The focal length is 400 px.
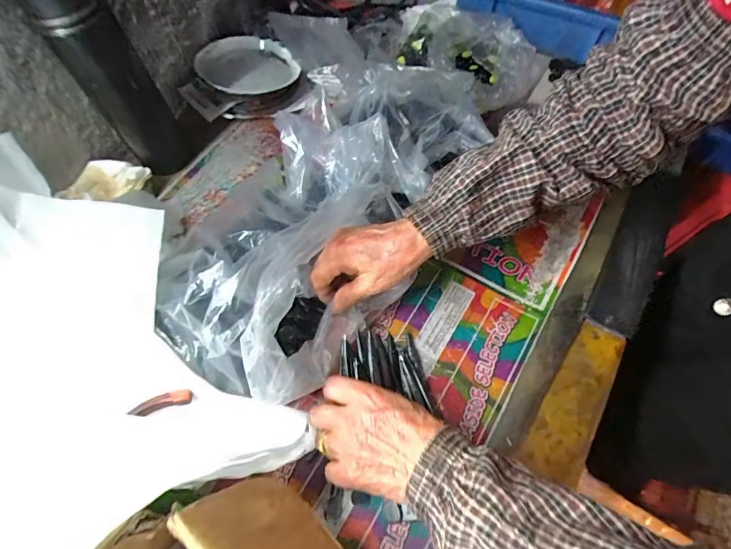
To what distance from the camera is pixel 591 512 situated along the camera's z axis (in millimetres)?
232

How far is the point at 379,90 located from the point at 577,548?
1.429ft

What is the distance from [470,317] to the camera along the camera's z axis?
16.79 inches

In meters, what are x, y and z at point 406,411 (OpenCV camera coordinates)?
(0.031, 0.104, 0.306)

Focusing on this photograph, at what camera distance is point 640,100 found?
280 millimetres

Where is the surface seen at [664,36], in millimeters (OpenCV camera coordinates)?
(195, -155, 263)

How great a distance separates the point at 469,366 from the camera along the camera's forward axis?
1.322ft

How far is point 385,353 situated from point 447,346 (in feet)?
0.211

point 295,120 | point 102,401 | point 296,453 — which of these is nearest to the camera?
point 296,453

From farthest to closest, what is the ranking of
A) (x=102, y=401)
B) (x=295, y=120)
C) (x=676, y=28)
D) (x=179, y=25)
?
(x=179, y=25)
(x=295, y=120)
(x=102, y=401)
(x=676, y=28)

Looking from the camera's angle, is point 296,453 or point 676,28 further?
point 296,453

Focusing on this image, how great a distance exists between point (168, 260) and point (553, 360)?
1.314 ft

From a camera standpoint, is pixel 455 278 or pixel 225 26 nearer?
pixel 455 278

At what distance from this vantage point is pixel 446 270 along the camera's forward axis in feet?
1.470

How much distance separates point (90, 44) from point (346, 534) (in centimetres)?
51.5

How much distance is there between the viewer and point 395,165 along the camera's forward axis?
45.8 centimetres

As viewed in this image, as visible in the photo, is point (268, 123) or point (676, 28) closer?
point (676, 28)

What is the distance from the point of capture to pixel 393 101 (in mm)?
460

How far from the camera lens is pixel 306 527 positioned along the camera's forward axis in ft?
0.954

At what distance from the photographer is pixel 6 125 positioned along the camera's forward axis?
0.426 m

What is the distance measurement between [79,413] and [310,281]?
0.253m

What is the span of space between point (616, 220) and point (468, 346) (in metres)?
0.237

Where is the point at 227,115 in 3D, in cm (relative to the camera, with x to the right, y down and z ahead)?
(-19.0, -22.0, 55.8)
